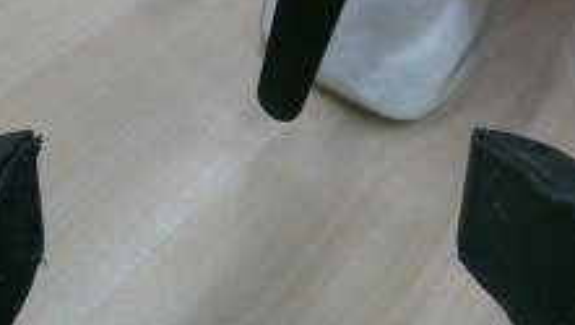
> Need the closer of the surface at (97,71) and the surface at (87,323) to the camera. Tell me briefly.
The surface at (87,323), by the look of it.
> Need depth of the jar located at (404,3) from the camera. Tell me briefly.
Somewhere near 17 cm.
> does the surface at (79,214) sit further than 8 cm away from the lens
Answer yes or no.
Yes.
